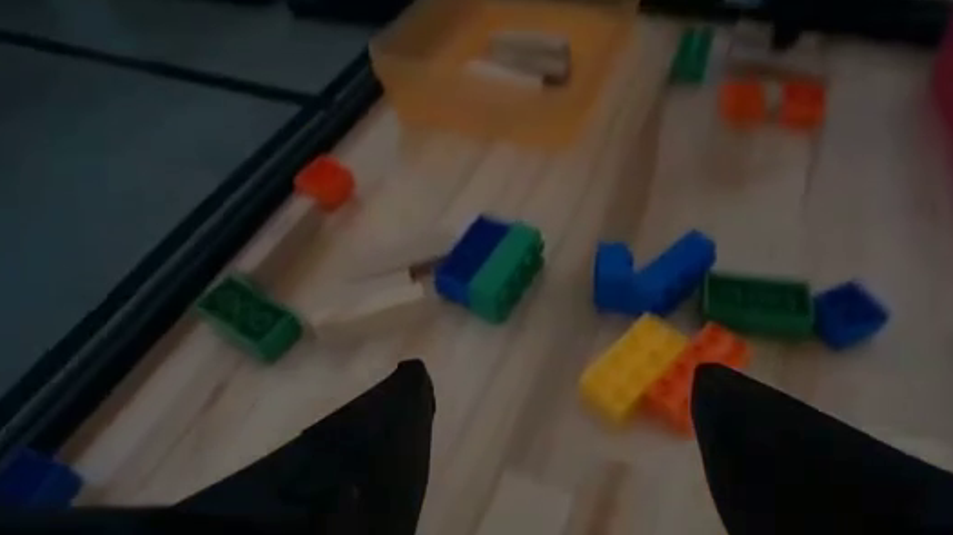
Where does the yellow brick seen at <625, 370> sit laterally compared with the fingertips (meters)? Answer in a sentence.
The sideways correction needed to align the end effector with the yellow brick seen at <625, 370> is 0.051m to the right.
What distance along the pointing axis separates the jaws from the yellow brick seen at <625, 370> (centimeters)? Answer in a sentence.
The fingertips would come level with the yellow brick seen at <625, 370> after a forward move of 20.6cm.
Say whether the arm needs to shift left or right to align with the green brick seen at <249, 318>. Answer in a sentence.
Horizontally, the green brick seen at <249, 318> is offset from the gripper to the left.
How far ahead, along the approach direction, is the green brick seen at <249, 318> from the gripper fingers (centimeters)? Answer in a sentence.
Projected onto the approach axis, the distance from the fingertips to the green brick seen at <249, 318> comes to 24.8cm.
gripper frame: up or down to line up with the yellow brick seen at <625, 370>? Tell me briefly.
Move the gripper down.
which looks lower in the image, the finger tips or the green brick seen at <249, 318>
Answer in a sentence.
In the image, the finger tips appear lower than the green brick seen at <249, 318>.
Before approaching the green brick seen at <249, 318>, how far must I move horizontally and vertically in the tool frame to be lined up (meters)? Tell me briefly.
It's 0.182m to the left and 0.087m down.
